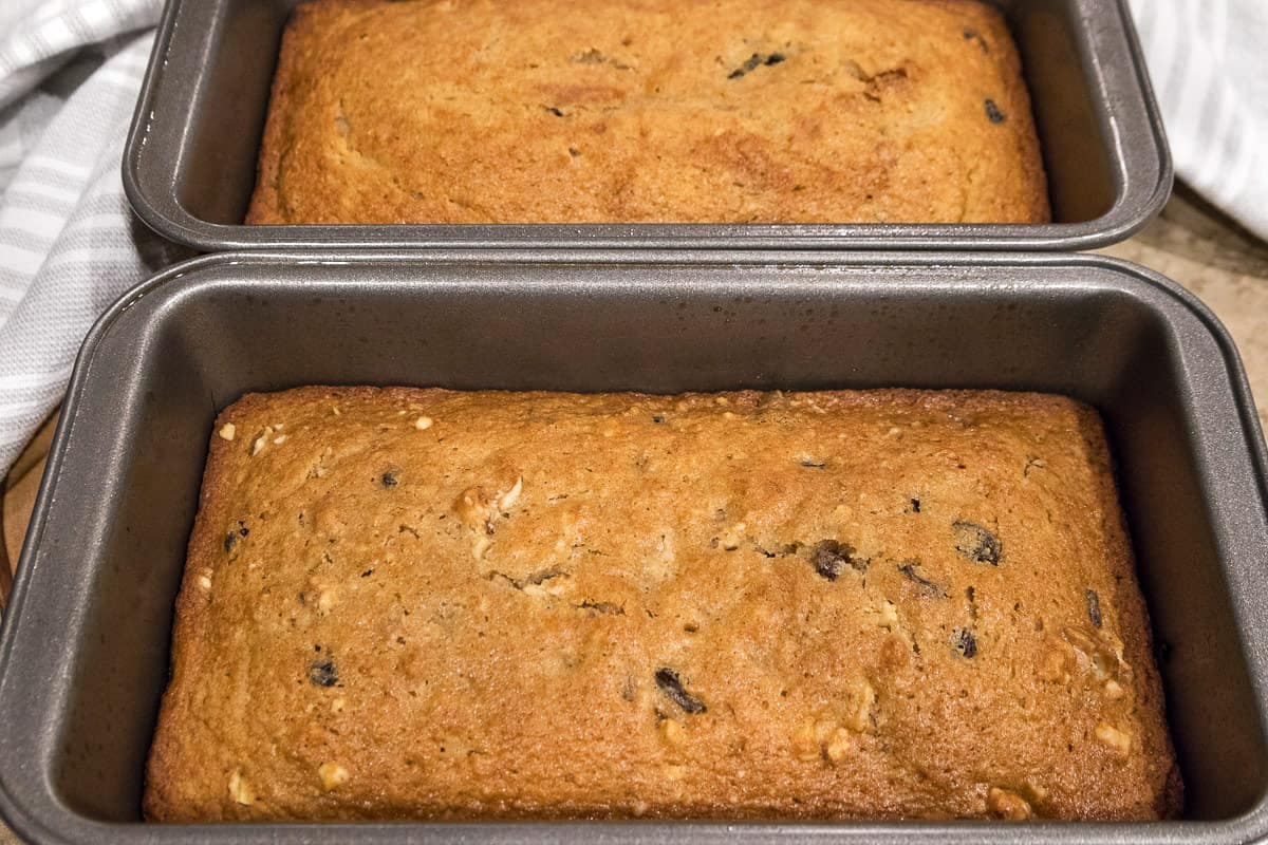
**Question:** What width must the gripper clear to close on the baked loaf near (662, 608) (centimeters)?
**Answer:** 9.0

**Question:** Actual length of the baked loaf near (662, 608), please. In centimeters, please.
**Answer:** 21.0

